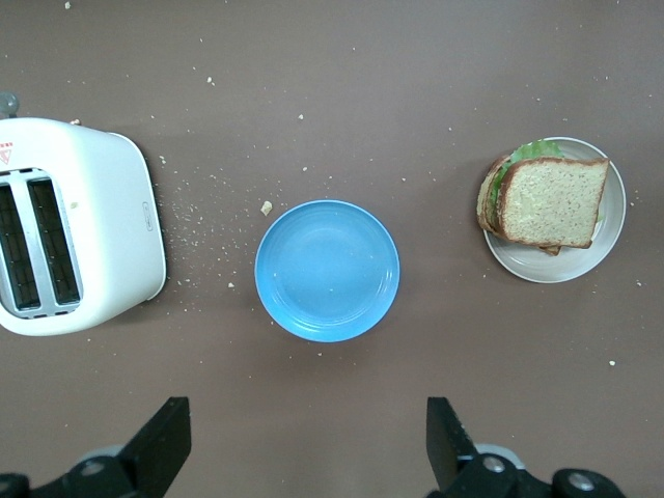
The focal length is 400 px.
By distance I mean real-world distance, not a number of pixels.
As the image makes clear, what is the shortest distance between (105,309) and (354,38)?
0.45m

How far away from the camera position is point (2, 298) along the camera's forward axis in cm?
39.9

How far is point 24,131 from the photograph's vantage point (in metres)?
0.38

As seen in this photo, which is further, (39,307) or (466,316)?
(466,316)

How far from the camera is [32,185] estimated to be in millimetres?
400

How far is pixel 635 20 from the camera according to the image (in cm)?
52.9

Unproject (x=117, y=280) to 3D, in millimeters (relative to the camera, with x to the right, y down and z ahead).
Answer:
(-236, 29, 433)

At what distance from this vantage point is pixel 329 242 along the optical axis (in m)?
0.56

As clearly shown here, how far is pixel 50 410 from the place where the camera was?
59.8 centimetres

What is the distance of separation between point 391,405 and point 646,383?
1.276 ft

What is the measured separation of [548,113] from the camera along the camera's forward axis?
1.792ft

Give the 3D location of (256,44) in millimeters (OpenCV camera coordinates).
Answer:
(-104, -277, 527)

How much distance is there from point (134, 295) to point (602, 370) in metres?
0.67

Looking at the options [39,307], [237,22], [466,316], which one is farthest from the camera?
[466,316]

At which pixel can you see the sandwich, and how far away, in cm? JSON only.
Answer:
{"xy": [551, 202], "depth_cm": 48.3}

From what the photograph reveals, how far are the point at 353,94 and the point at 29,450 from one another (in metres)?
0.71

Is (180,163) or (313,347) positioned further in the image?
(313,347)

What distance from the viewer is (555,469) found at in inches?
24.58
